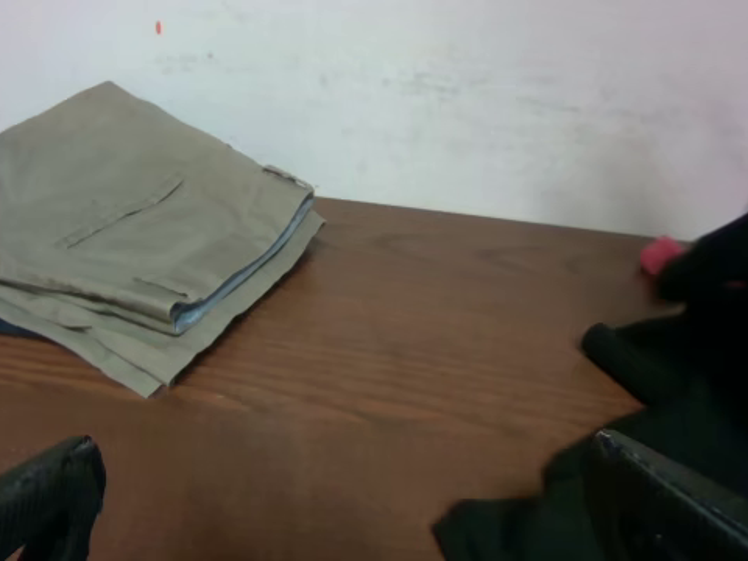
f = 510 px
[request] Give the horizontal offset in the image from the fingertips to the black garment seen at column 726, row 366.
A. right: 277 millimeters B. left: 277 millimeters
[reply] A
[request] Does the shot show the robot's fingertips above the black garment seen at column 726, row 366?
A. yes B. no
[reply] B
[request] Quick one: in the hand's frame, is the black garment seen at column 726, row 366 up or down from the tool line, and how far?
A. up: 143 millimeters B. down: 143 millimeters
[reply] B
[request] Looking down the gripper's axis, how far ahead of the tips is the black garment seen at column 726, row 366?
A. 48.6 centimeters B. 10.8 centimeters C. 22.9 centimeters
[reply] C
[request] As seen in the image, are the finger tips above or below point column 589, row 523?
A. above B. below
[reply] A
